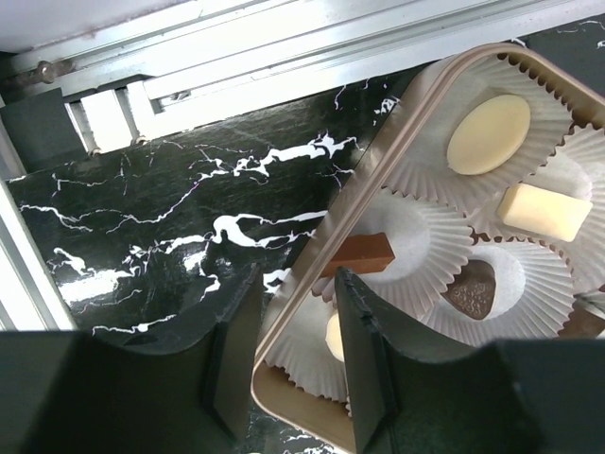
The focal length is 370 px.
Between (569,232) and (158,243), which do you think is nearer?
(569,232)

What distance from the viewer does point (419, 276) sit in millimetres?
180

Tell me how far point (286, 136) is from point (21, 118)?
160 millimetres

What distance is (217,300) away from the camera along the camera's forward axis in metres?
0.106

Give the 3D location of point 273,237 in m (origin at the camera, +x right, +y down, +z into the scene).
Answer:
(-0.017, 0.004, 0.209)

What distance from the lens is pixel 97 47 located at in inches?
9.04

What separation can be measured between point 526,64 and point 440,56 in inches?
1.74

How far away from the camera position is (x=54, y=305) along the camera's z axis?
23.5cm

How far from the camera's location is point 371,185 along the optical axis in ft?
0.453

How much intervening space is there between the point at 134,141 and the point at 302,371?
16.5 cm

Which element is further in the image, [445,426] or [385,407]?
[385,407]

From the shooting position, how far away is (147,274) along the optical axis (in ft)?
0.732

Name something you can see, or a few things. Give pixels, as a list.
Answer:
- box [378,159]

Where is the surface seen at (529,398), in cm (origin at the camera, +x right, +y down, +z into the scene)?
(2.0, 1.5, 3.3)

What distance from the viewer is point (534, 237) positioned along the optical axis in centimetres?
17.1

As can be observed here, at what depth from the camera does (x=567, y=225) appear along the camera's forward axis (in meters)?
0.166

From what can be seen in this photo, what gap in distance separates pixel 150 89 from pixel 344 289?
0.530 feet

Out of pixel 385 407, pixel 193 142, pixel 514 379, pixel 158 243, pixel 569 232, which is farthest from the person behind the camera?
pixel 158 243
